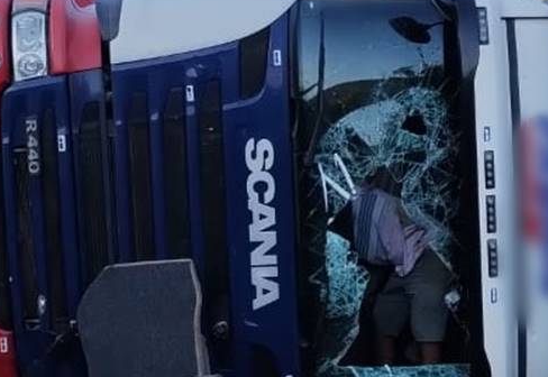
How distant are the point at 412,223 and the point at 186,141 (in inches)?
36.8

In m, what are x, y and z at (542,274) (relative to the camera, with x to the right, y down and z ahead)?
(1.01, 0.32, 4.46)

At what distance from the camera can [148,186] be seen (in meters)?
4.51

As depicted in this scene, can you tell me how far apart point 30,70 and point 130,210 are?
646mm

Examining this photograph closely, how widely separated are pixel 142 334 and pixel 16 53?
3.80ft

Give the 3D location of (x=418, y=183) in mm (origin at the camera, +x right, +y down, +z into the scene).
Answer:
(560, -20, 4635)

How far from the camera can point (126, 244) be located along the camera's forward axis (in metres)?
4.53

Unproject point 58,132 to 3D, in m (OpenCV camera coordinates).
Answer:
(-0.81, -0.21, 4.50)

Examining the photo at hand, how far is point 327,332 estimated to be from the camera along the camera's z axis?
4.57 meters

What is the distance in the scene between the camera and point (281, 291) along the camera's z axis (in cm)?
445

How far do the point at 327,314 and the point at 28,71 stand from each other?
4.78 feet

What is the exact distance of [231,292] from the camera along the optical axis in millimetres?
4497

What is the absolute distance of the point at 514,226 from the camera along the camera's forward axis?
14.4 feet

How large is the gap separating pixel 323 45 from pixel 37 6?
1099 millimetres

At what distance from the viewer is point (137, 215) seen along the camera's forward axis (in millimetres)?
4531

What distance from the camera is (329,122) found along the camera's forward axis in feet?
15.0

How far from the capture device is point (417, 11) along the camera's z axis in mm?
4556

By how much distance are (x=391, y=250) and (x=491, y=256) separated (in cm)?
44
